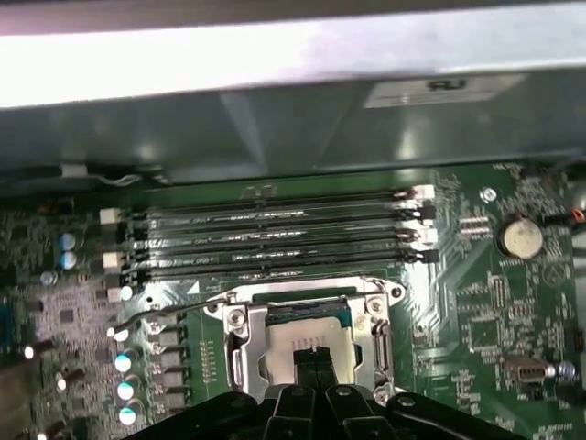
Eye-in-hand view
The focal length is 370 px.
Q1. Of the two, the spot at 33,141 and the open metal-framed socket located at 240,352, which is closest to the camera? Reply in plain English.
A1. Of the spot at 33,141 and the open metal-framed socket located at 240,352, the lower depth value goes to the spot at 33,141.

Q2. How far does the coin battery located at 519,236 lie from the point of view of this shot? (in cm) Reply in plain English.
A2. The camera sees the coin battery located at 519,236 at a depth of 18.3cm.

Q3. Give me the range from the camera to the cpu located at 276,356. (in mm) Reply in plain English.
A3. From where the picture was taken, the cpu located at 276,356 is about 177mm away.

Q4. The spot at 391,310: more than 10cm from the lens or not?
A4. Yes

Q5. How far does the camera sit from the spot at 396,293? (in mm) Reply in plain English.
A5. From the viewpoint of this photo, the spot at 396,293 is 188mm away.

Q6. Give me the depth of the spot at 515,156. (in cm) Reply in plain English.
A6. Looking through the camera, the spot at 515,156 is about 18.3cm away.

